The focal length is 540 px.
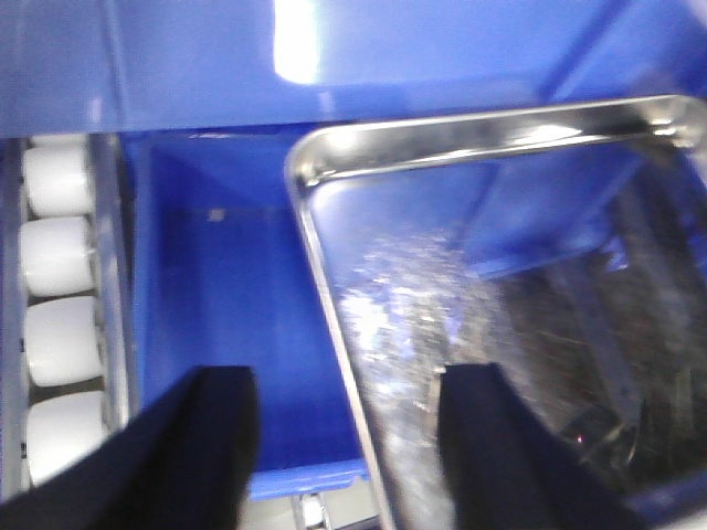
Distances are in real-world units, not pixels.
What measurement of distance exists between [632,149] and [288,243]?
0.59 metres

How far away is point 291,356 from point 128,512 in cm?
70.0

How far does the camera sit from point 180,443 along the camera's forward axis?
0.09 meters

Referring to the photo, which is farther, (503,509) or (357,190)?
(357,190)

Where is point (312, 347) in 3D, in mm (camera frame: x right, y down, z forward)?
(-39, 148, 765)

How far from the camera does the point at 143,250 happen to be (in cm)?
38.4

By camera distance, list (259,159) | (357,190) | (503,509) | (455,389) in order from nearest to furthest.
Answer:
(503,509) → (455,389) → (357,190) → (259,159)

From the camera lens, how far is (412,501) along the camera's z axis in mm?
211

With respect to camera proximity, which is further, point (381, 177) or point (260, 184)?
point (260, 184)

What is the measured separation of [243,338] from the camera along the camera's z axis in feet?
2.49

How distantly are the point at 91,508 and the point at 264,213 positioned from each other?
31.72 inches

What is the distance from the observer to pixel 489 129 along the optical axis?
1.001 feet

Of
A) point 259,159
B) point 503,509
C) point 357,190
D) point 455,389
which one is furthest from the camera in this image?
point 259,159

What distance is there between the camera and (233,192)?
794mm

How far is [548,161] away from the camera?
12.53 inches

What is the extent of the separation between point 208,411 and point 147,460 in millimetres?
18

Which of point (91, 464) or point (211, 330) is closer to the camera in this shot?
point (91, 464)

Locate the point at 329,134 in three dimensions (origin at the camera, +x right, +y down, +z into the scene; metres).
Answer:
(-0.005, -0.054, 0.275)

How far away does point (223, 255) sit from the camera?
0.83 m

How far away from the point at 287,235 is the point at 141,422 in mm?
777

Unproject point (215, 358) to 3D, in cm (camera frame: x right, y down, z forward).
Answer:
(-16.6, 15.6, 73.4)

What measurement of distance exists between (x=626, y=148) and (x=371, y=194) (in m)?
0.16

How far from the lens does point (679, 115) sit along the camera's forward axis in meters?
0.33
